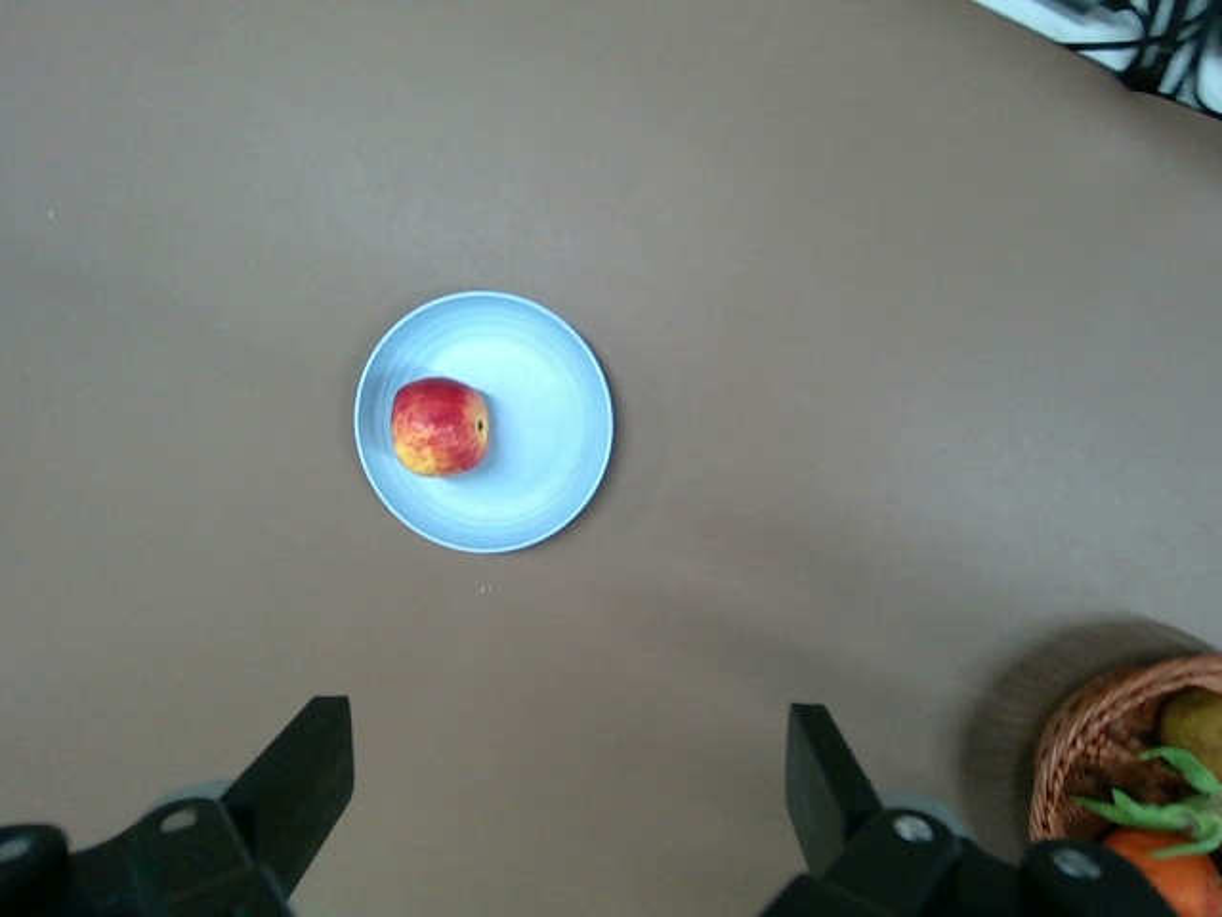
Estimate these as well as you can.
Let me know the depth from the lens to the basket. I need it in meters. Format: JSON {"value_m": 0.579}
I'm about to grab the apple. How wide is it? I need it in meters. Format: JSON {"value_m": 0.067}
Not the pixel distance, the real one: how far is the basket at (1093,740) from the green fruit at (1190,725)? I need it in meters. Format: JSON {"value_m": 0.065}
